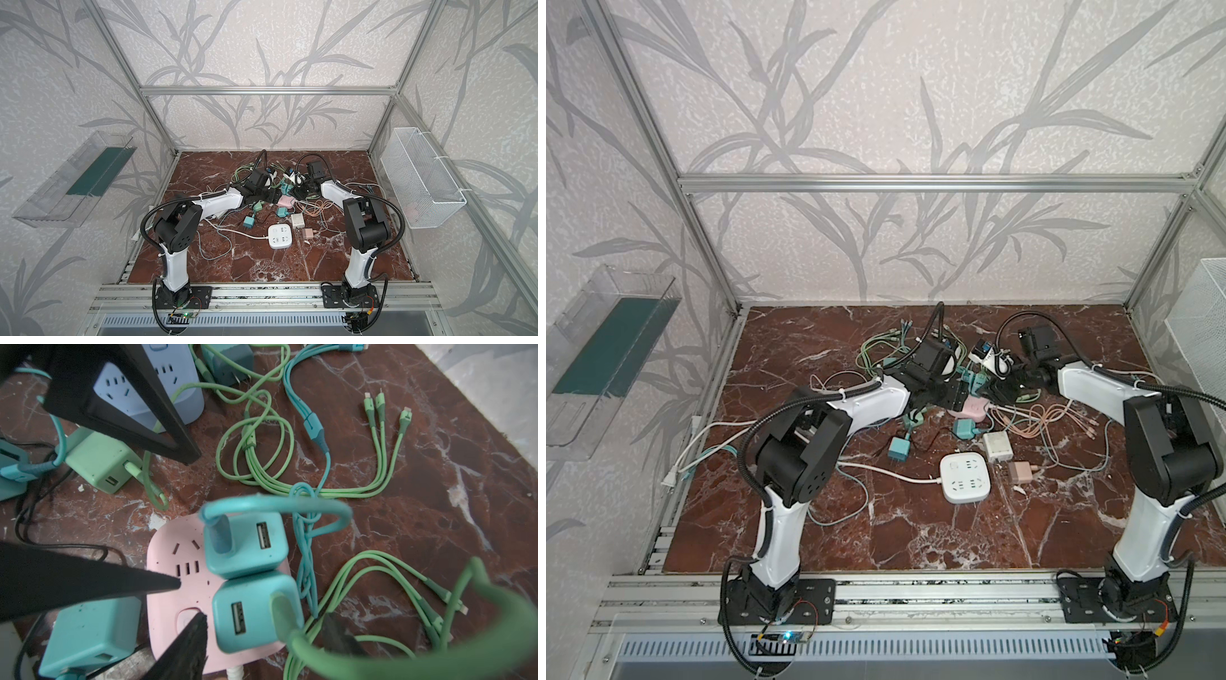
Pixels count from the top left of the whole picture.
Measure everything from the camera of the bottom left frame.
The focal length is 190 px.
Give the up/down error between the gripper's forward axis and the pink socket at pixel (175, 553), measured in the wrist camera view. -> 0.3 centimeters up
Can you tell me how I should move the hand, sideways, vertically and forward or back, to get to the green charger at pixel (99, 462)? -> 12.8 centimeters left; 5.2 centimeters up; 9.2 centimeters forward
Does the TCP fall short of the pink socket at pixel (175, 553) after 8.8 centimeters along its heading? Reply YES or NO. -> NO
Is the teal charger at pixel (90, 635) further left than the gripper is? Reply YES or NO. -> YES
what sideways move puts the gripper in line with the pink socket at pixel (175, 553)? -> 6.0 centimeters left
